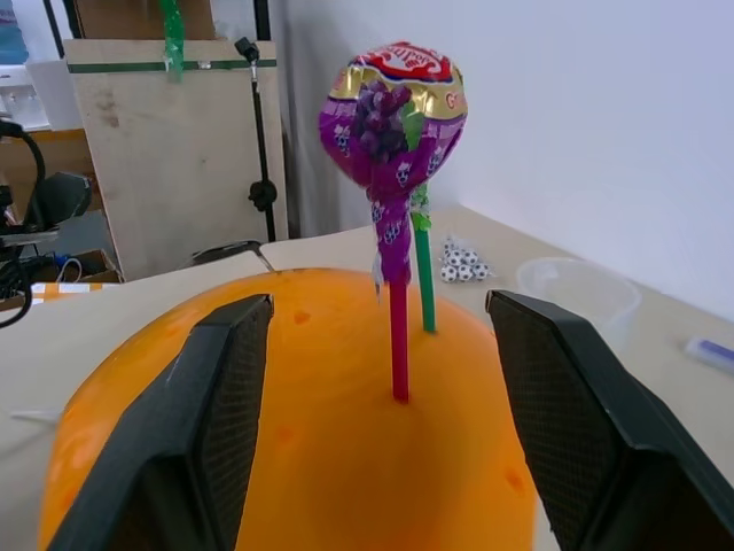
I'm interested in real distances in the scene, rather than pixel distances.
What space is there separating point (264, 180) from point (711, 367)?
92.6 centimetres

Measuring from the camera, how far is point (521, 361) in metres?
0.088

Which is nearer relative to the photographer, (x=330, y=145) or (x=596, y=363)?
(x=596, y=363)

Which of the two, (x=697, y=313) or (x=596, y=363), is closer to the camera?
(x=596, y=363)

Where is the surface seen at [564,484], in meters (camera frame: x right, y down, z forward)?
(0.032, 0.033, 0.070)

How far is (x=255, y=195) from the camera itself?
42.79 inches

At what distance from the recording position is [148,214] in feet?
3.231

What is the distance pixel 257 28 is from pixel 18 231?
1.051 m

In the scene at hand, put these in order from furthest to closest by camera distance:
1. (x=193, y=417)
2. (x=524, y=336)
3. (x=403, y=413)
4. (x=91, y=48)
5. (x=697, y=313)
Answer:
1. (x=91, y=48)
2. (x=697, y=313)
3. (x=403, y=413)
4. (x=524, y=336)
5. (x=193, y=417)

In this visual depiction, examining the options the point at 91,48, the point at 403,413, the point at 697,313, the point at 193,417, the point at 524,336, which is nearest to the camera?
the point at 193,417

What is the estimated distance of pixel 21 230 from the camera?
0.259 meters

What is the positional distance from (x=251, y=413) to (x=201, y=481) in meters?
0.023

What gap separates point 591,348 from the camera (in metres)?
0.071

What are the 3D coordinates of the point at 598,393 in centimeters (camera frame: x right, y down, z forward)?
(3.3, 1.7, 6.3)

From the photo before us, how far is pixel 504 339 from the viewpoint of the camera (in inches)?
3.86

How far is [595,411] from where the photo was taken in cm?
6.2

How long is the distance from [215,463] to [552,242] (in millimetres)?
695

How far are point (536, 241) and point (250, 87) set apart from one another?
0.710 m

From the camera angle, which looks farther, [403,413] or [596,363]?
[403,413]

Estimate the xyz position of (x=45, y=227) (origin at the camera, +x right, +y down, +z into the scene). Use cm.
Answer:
(-19.1, -2.9, 27.1)

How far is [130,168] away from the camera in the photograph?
935 mm

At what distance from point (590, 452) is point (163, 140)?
1042mm

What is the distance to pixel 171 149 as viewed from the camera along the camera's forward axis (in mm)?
965
